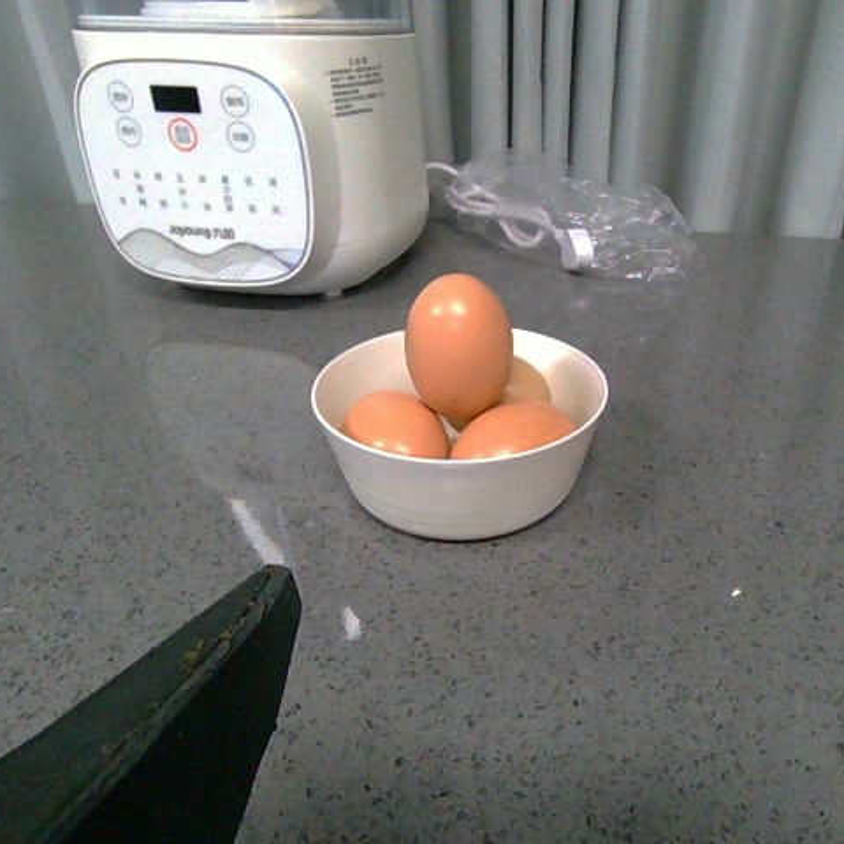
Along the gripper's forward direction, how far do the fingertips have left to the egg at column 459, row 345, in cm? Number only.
17.0
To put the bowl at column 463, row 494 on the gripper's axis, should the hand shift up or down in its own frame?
down
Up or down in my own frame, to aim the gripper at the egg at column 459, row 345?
down
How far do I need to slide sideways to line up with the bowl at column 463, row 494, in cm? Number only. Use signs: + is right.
-2.7
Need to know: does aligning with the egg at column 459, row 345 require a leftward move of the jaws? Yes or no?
yes
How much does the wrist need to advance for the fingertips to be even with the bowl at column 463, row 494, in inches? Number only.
5.1
